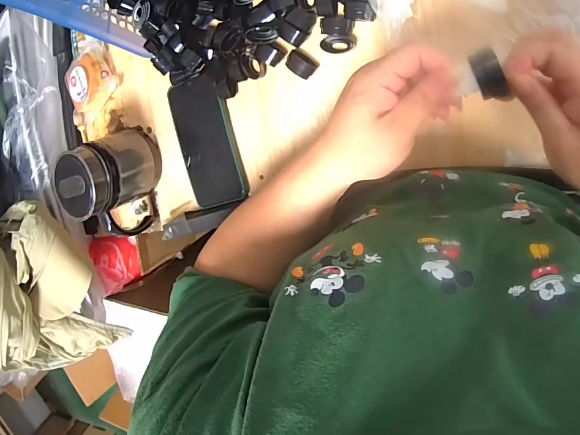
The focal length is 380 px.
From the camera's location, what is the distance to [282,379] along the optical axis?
186 millimetres

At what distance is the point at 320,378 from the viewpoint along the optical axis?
182 mm

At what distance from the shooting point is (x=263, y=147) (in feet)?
1.419

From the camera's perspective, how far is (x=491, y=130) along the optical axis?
13.74 inches

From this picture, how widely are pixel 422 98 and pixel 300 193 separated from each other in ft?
0.369

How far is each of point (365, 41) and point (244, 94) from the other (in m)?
0.150

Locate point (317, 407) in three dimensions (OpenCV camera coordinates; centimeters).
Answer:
(0.9, 9.4, 17.2)

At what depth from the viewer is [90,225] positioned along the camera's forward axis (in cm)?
58.5

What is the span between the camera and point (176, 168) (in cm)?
50.6

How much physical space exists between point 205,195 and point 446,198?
300 mm

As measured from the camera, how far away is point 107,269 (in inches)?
23.43

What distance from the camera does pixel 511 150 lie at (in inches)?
13.50

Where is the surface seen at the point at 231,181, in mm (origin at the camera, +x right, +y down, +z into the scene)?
(-71, -42, 451)

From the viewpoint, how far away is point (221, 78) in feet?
1.341

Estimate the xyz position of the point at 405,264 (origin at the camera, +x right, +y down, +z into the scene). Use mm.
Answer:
(69, 29, 217)
